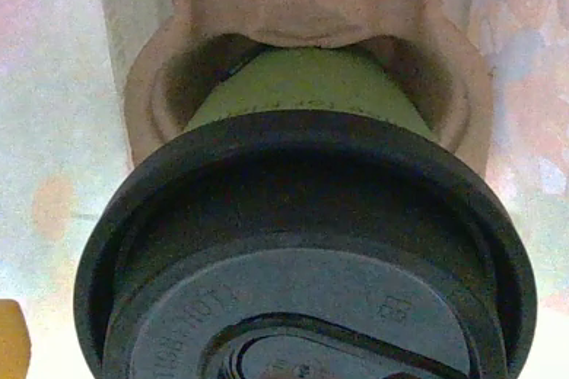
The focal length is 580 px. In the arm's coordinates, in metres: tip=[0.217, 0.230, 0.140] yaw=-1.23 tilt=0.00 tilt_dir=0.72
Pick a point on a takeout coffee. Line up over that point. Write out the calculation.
Takeout coffee: pixel (307, 264)
Where the gripper would land: (311, 331)
Gap right in the picture ≈ -0.002 m
Gap up in the picture ≈ 0.013 m
Picture right, in the arm's axes = (cos(yaw), sin(yaw)) = (cos(-1.23), sin(-1.23)) = (0.334, -0.942)
Picture up, in the arm's axes = (-sin(yaw), cos(yaw)) = (0.942, 0.334)
Move = gap right × picture right + gap up × picture up = -0.002 × (0.334, -0.942) + 0.013 × (0.942, 0.334) = (0.012, 0.006) m
Target = tip + move = (0.217, 0.230) + (0.012, 0.006) = (0.229, 0.236) m
Length of the move = √(0.012² + 0.006²) = 0.013 m
Lined up to begin with (within 0.02 m)? 0.013 < 0.02, so yes
